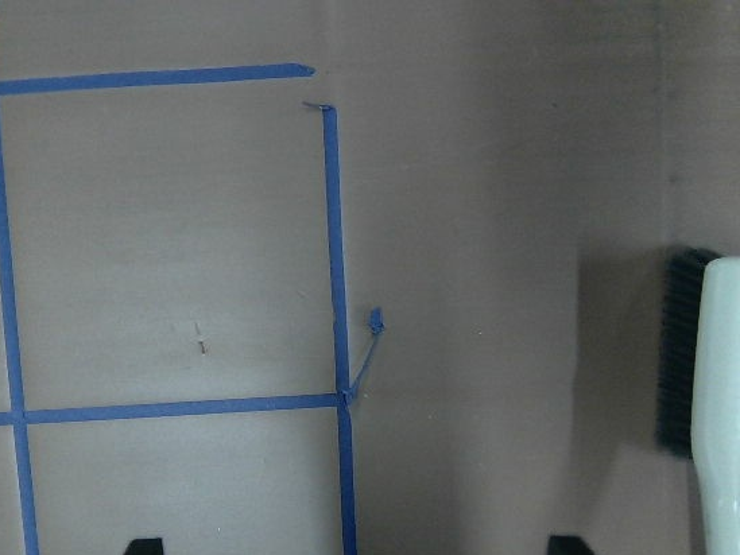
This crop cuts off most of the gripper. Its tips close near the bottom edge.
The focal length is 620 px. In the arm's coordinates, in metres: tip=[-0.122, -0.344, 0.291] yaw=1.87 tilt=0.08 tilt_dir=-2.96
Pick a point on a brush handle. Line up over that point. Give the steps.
Brush handle: pixel (717, 353)
Where the gripper would land: (329, 389)
Gap right in the picture ≈ 0.249 m
Gap up in the picture ≈ 0.026 m
Picture right, in the arm's axes = (cos(yaw), sin(yaw)) = (cos(1.87), sin(1.87)) = (-0.295, 0.956)
Picture up, in the arm's axes = (-sin(yaw), cos(yaw)) = (-0.956, -0.295)
Move = gap right * picture right + gap up * picture up = 0.249 * (-0.295, 0.956) + 0.026 * (-0.956, -0.295) = (-0.098, 0.230) m
Target = tip + move = (-0.122, -0.344) + (-0.098, 0.230) = (-0.220, -0.114) m
Length of the move = sqrt((-0.098)^2 + 0.230^2) = 0.250 m
Lined up to begin with (within 0.02 m)? 0.250 >= 0.02, so no
